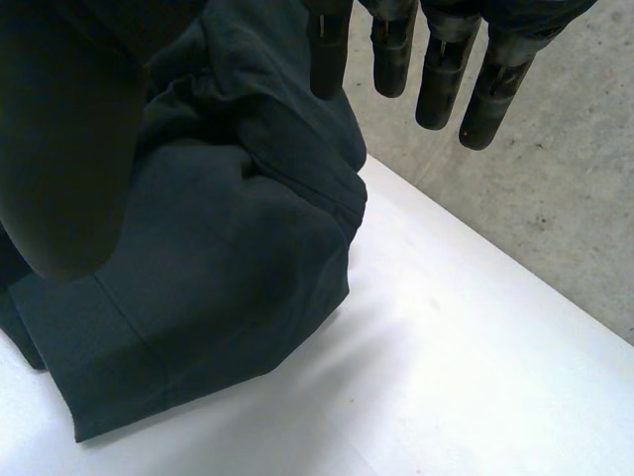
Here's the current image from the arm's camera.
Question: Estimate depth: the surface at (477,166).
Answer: ~66.4 centimeters

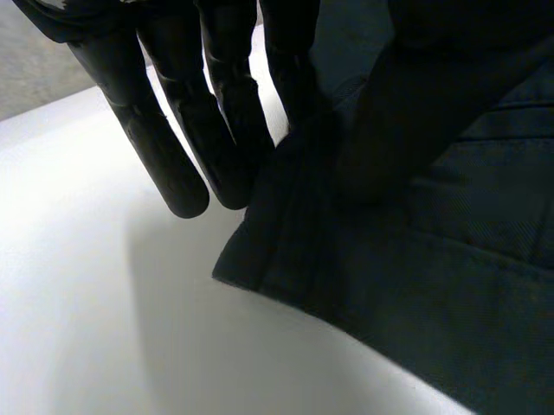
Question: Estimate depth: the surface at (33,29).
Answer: ~43.4 centimeters

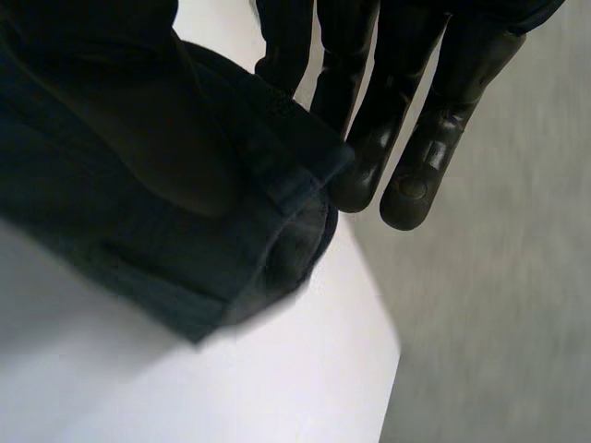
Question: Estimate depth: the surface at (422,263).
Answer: ~65.9 centimeters

